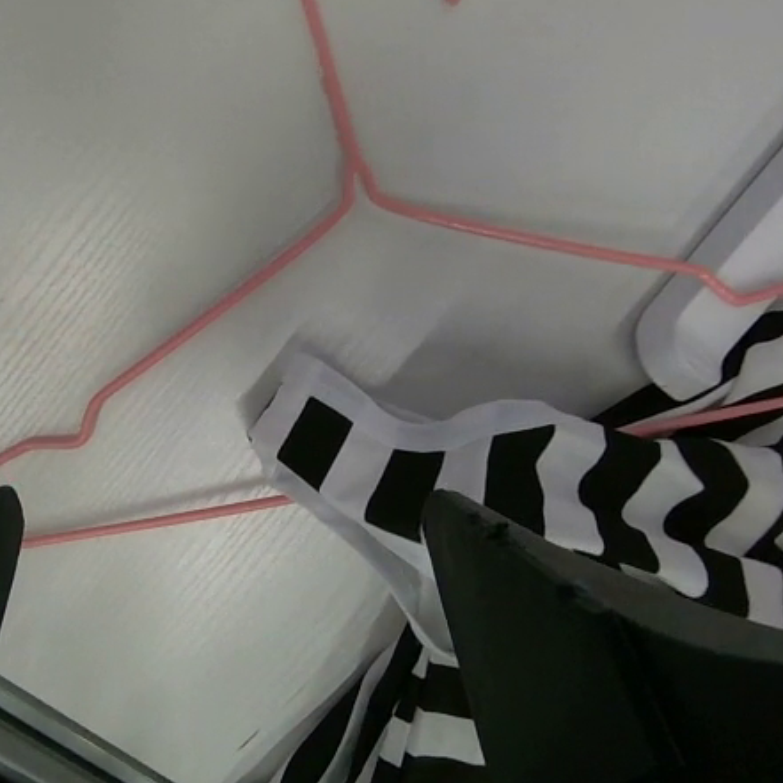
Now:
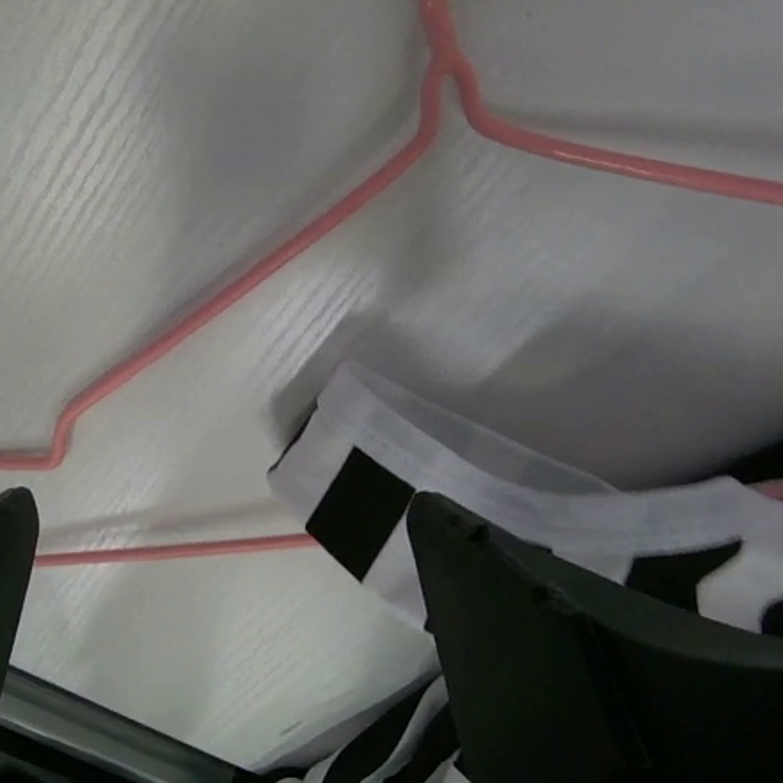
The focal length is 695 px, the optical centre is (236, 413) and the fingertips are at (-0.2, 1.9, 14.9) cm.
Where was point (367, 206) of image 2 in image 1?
[306, 252]
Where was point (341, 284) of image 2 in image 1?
[290, 308]
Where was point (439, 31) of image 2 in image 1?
[349, 146]
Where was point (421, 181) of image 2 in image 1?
[341, 237]
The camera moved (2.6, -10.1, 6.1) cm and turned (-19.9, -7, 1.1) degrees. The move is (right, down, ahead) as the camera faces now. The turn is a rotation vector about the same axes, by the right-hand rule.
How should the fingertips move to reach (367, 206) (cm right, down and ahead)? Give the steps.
In image 1: (306, 252)
Lens distortion: small
Without the rotation = (306, 252) rotated by (19.9, 7, -1.1) degrees = (407, -48)
Parallax in y = -48 - 206 = -254 px
Pixels from centre = -48 - 413 = -461 px
Depth = (focal length · move down - pixels from centre · move ahead) / parallax = (695 · (-10.1) - (-461) · 6.1) / (-254) = (-7019.5 - (-2812.1)) / (-254) = -4207.4 / (-254) = 16.6 cm
Right of the camera = (x - centre x) · depth / focal length = (367 - 236) · 16.6 / 695 = 3.1 cm
Down from the camera = (y - centre y) · depth / focal length = (206 - 413) · 16.6 / 695 = -4.9 cm
From the fingertips = (right, down, depth) - fingertips = (3.1, -4.9, 16.6) - (-0.2, 1.9, 14.9) = (3.3, -6.8, 1.7) cm
Between the fingers? no
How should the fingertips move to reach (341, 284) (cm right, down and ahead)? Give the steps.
In image 1: (290, 308)
Lens distortion: small
Without the rotation = (290, 308) rotated by (19.9, 7, -1.1) degrees = (385, 29)
Parallax in y = 29 - 284 = -255 px
Pixels from centre = 29 - 413 = -384 px
Depth = (focal length · move down - pixels from centre · move ahead) / parallax = (695 · (-10.1) - (-384) · 6.1) / (-255) = (-7019.5 - (-2342.4)) / (-255) = -4677.1 / (-255) = 18.3 cm
Right of the camera = (x - centre x) · depth / focal length = (341 - 236) · 18.3 / 695 = 2.8 cm
Down from the camera = (y - centre y) · depth / focal length = (284 - 413) · 18.3 / 695 = -3.4 cm
From the fingertips = (right, down, depth) - fingertips = (2.8, -3.4, 18.3) - (-0.2, 1.9, 14.9) = (3.0, -5.3, 3.4) cm
Between the fingers? no
